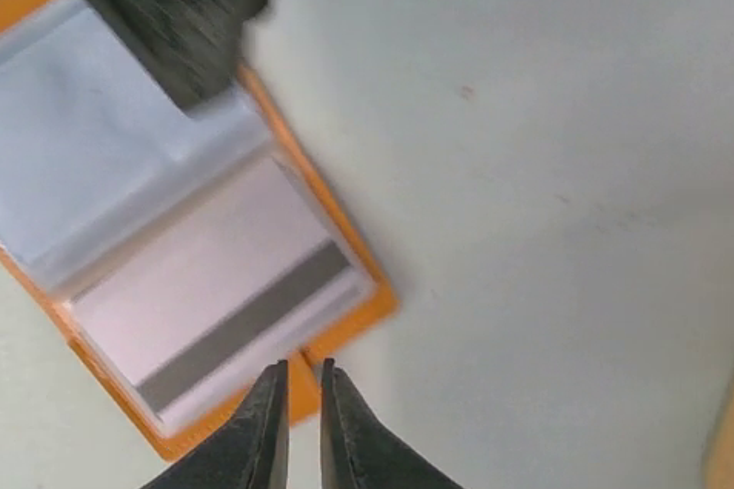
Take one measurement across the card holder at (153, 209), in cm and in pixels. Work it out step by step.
Physical span: about 10.4 cm
Opposite edges: (29, 293), (265, 93)
Apparent span = sqrt((265 - 29)^2 + (293 - 93)^2) = 309 px
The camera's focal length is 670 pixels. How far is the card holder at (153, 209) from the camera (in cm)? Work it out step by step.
Depth = focal length * physical span / apparent span = 670 * 10.4 / 309 = 22.6 cm
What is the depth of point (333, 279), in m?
0.234
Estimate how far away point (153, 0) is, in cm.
10.9
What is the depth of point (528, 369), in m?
0.270
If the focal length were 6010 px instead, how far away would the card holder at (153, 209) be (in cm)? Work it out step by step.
Depth = focal length * physical span / apparent span = 6010 * 10.4 / 309 = 202.3 cm
